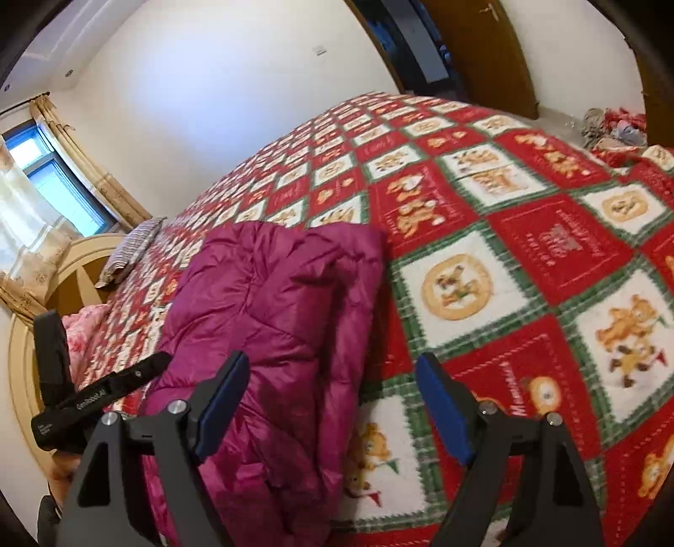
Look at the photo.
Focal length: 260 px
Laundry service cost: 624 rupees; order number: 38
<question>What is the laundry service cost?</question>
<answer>624 rupees</answer>
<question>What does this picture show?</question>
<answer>A folded purple puffy garment lies on a bed with a red, white and green teddy-bear blanket, with black gripper jaws in the foreground.</answer>
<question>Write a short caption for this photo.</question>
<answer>Gripper over a bedroom bed</answer>
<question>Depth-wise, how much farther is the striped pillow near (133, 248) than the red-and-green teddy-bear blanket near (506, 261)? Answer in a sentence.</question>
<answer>The striped pillow near (133, 248) is 110.9 cm farther back.</answer>
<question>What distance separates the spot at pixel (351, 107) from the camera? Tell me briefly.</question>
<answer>Around 81.1 cm.</answer>
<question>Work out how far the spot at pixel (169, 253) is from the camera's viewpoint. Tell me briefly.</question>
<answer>Somewhere near 76.4 cm.</answer>
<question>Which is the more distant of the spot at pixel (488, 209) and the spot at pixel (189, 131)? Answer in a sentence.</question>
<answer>That's the spot at pixel (189, 131).</answer>
